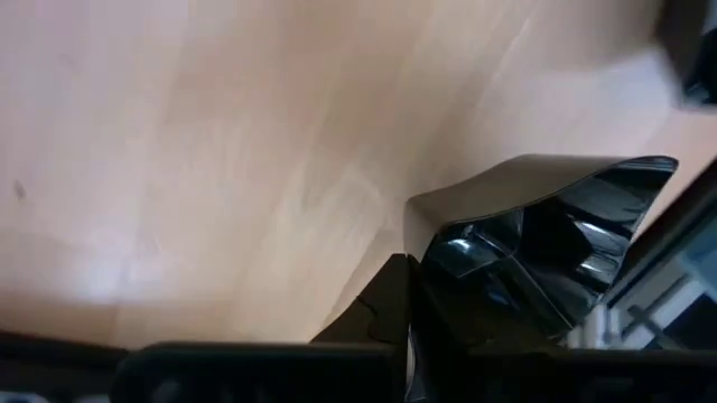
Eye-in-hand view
**Question:** Find the distance between the glossy black mini plate @ (538, 242) and the camera.
**Answer:** 0.12 meters

**Question:** Find the distance between the spot at pixel (74, 337) and the camera.
**Answer:** 0.17 meters

**Question:** Find the distance between the spot at pixel (658, 246) and the camera.
**Answer:** 0.20 meters

**Question:** Find the distance between the spot at pixel (425, 274) and the camera.
**Answer:** 0.09 meters

**Question:** Find the distance between the spot at pixel (300, 181) and the camera.
**Answer:** 0.15 meters

**Question:** Find the distance between the spot at pixel (224, 283) and the camera.
**Answer:** 0.17 meters

**Question:** The spot at pixel (649, 291) or the spot at pixel (486, 312), which one's closer?
**Answer:** the spot at pixel (486, 312)

